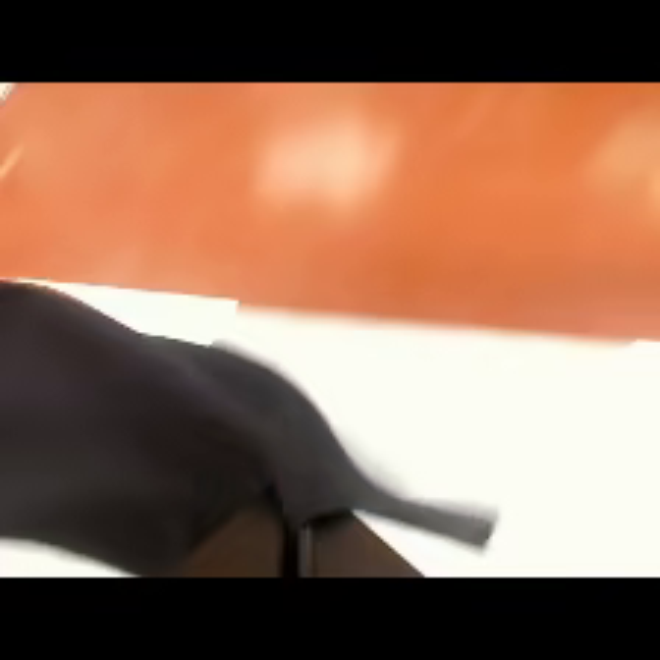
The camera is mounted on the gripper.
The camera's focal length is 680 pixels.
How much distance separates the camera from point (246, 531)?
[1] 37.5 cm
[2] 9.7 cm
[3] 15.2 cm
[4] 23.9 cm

3

